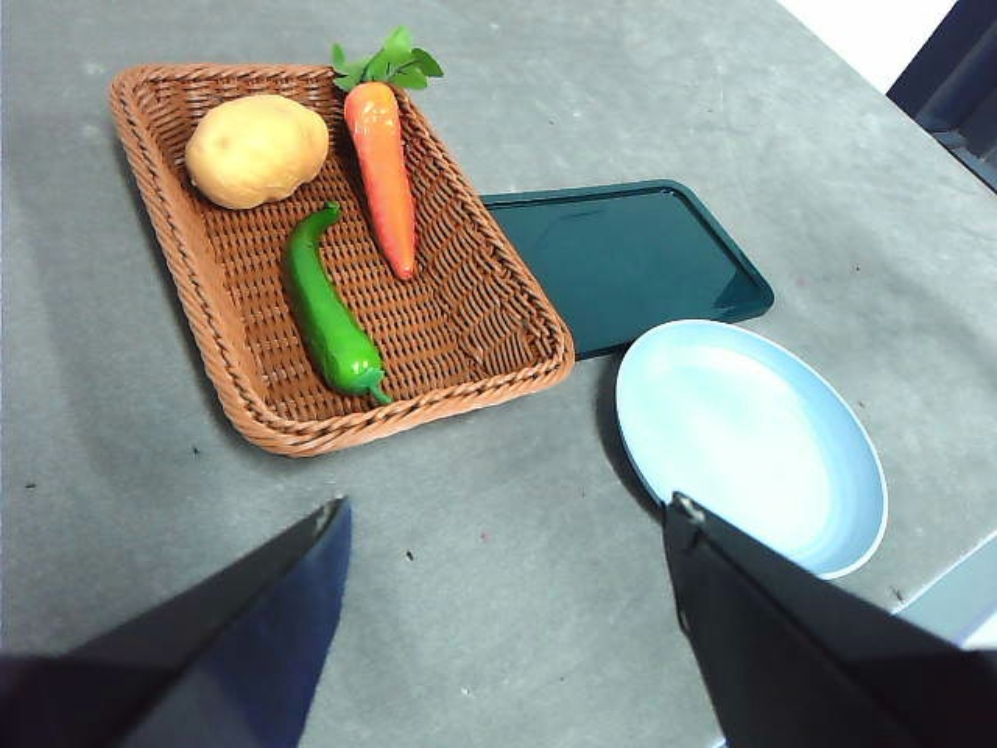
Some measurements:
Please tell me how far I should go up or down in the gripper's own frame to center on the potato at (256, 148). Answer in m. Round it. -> up by 0.05
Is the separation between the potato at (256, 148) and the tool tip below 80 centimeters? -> Yep.
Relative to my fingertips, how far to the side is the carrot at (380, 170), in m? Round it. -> left by 0.09
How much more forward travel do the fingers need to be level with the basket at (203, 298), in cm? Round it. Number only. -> 23
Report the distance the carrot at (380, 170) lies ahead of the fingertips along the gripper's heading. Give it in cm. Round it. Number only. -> 37
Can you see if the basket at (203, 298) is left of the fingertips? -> Yep.
